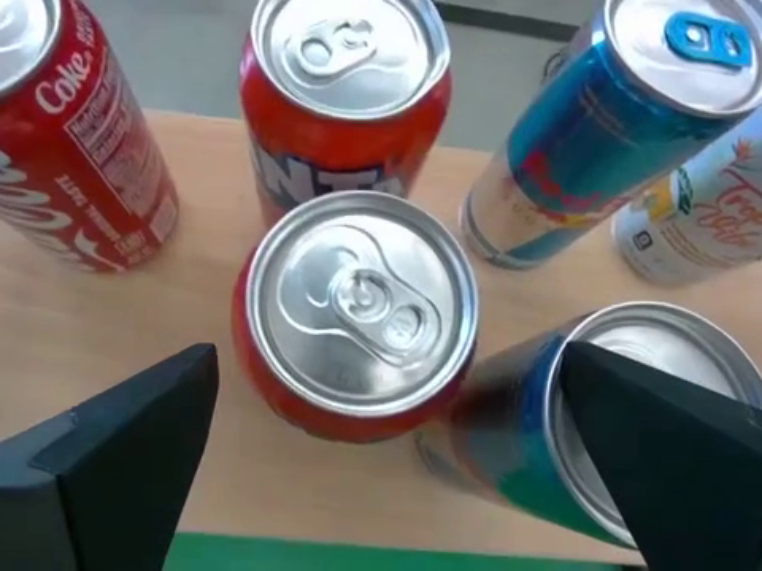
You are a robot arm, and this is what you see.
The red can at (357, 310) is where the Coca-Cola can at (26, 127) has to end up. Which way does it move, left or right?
right
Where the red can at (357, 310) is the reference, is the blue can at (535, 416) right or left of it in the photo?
right
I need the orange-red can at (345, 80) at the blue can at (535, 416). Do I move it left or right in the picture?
right
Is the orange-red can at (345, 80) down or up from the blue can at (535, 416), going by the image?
up
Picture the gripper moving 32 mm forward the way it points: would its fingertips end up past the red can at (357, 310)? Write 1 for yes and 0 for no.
1
